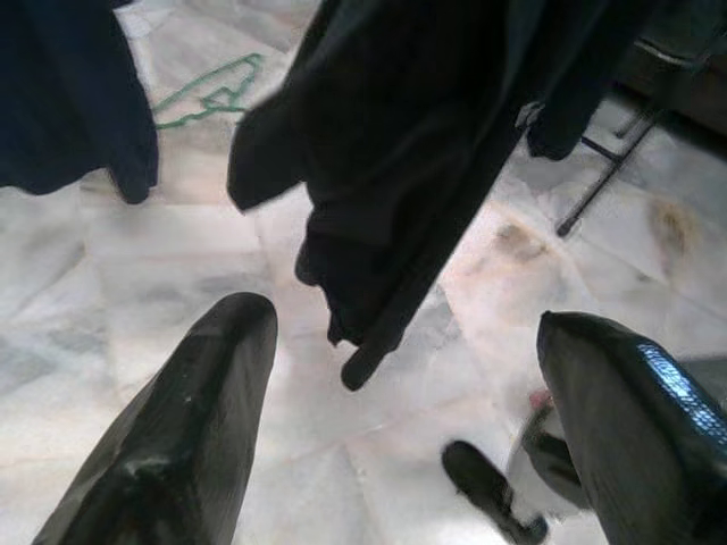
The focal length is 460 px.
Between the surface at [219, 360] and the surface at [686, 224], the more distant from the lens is the surface at [686, 224].
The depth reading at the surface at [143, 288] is 82.6 cm.
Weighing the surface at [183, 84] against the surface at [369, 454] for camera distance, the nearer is the surface at [369, 454].
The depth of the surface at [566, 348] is 8.9 cm.
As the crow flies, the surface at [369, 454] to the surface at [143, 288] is 49.3 cm.
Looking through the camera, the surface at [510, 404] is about 83.3 cm away.
